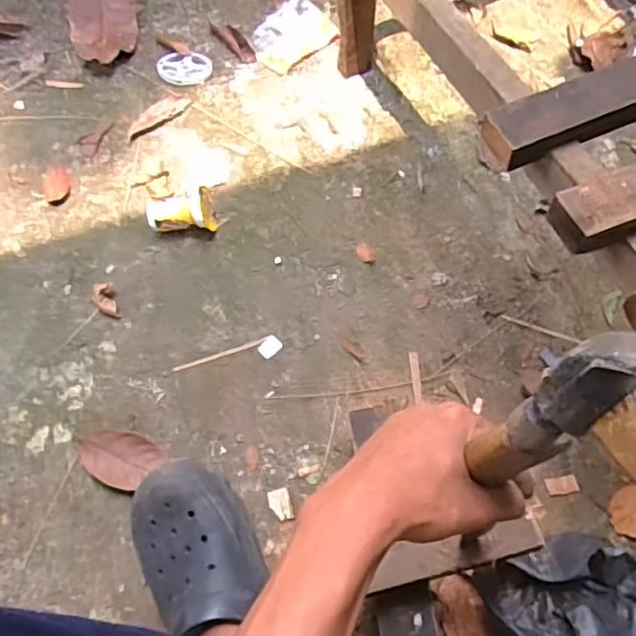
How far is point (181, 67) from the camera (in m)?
1.157
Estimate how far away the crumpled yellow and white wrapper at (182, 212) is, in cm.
98.4
